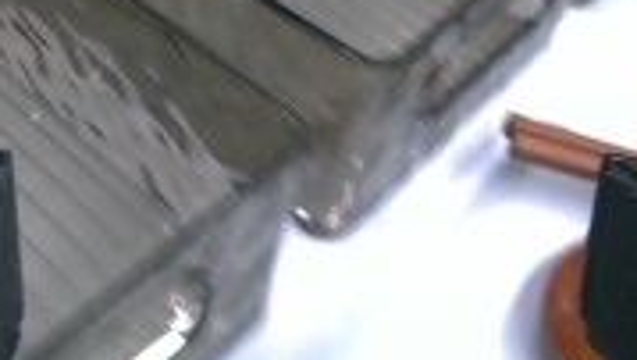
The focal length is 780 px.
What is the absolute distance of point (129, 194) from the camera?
0.243 m

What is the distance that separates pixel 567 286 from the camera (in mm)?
233

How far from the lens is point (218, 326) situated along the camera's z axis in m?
0.198

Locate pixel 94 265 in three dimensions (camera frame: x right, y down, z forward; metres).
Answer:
(-0.067, 0.025, 0.225)

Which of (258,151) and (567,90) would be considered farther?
(567,90)

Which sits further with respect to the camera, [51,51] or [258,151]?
[51,51]

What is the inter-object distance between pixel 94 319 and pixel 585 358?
0.460 ft

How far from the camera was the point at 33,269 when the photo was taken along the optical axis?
0.726 feet

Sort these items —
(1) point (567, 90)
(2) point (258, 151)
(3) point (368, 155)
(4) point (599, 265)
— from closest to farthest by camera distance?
(4) point (599, 265), (2) point (258, 151), (3) point (368, 155), (1) point (567, 90)

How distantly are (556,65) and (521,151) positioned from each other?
0.260ft

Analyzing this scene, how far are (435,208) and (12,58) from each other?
0.154 metres

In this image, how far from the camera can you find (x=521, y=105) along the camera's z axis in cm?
30.1

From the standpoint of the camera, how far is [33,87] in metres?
0.259

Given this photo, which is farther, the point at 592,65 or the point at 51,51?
the point at 592,65

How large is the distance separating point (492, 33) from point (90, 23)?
0.441 feet

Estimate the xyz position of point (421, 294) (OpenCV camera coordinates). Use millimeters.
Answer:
(31, 34, 242)

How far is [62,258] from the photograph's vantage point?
225 mm

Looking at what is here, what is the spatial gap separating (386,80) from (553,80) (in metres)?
0.144

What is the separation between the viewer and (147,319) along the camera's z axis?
0.156 m

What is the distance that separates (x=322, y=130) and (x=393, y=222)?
5.8 cm

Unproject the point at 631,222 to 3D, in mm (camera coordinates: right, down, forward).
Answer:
(34, 5, 90)

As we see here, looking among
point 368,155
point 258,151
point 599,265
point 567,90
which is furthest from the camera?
point 567,90

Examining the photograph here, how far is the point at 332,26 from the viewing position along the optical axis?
31.3 cm
